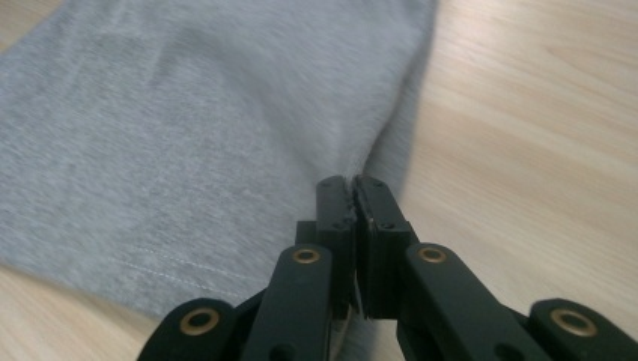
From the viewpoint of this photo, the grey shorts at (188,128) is 15.7 cm away.
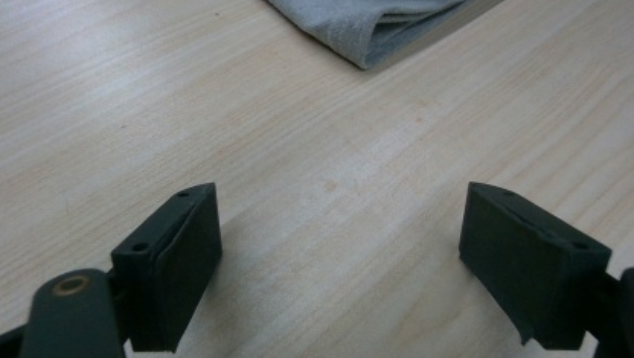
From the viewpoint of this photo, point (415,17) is 15.3 cm away.
